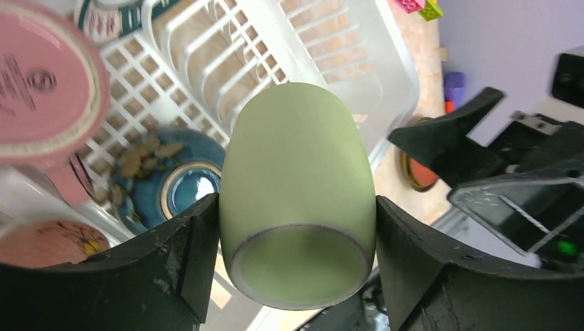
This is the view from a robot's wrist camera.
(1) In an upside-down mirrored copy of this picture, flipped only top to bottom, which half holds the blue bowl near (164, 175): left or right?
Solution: Left
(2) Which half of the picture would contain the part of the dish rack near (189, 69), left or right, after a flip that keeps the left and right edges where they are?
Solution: Left
